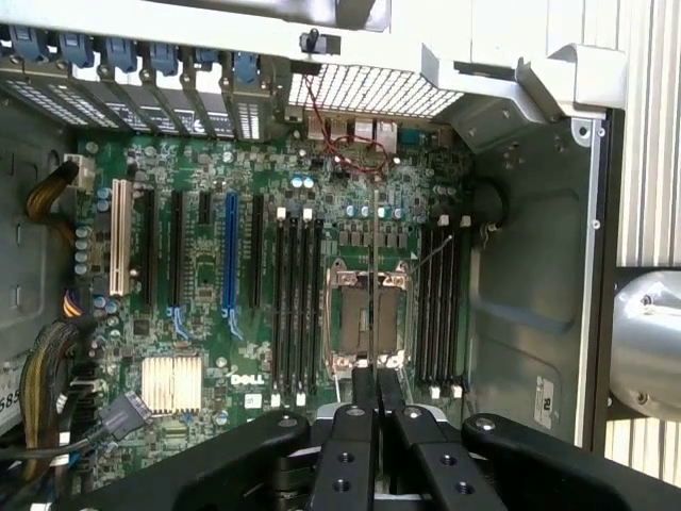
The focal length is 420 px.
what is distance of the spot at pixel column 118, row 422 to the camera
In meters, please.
0.253 meters
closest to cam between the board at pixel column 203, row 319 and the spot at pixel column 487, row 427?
The spot at pixel column 487, row 427
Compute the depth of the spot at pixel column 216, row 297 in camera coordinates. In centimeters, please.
33.6 centimeters
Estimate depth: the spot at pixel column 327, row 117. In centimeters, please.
32.9 centimeters
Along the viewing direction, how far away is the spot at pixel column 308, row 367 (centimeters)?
35.0 centimeters
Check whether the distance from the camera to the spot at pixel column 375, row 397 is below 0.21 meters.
Yes
